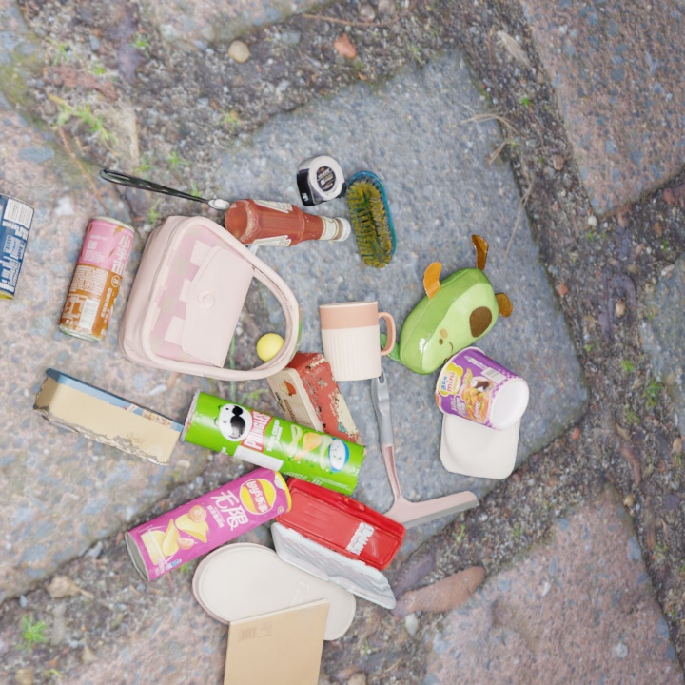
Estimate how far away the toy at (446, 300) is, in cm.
132.4
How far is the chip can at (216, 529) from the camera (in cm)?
112.6
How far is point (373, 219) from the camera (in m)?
1.235
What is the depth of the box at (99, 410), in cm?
105.3
